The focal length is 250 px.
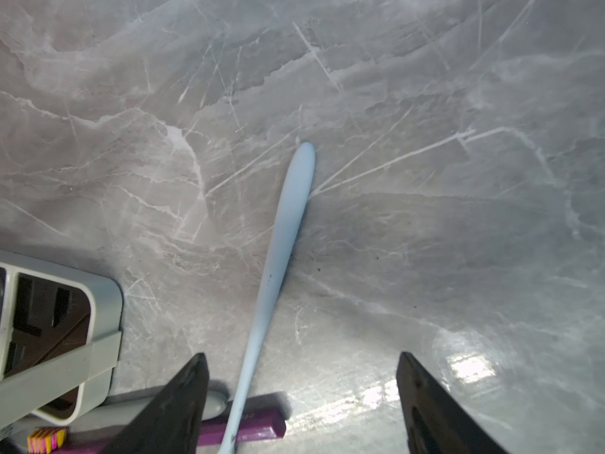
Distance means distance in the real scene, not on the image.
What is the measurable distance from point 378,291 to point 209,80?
0.528ft

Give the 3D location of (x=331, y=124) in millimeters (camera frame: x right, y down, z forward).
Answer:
(17, -56, 147)

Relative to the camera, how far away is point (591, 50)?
0.404 feet

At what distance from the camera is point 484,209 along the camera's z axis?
0.131 meters

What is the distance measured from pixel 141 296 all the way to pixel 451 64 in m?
0.228

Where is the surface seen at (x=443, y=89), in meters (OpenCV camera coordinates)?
(0.076, -0.069, 0.136)

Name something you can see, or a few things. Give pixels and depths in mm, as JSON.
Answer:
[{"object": "pale blue toothbrush", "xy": [282, 255], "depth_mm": 151}]

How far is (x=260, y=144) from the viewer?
0.511 feet

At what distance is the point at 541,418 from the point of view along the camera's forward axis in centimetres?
12.4

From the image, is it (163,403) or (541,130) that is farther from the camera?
(541,130)

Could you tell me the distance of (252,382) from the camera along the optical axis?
6.03 inches

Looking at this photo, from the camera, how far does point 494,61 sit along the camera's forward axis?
0.132 metres

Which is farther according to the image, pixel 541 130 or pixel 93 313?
pixel 93 313

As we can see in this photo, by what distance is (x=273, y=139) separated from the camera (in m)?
0.154

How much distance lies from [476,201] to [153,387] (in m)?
0.219

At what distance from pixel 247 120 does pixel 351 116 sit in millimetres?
64

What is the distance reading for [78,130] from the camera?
183 mm

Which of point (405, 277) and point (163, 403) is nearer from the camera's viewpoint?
point (163, 403)
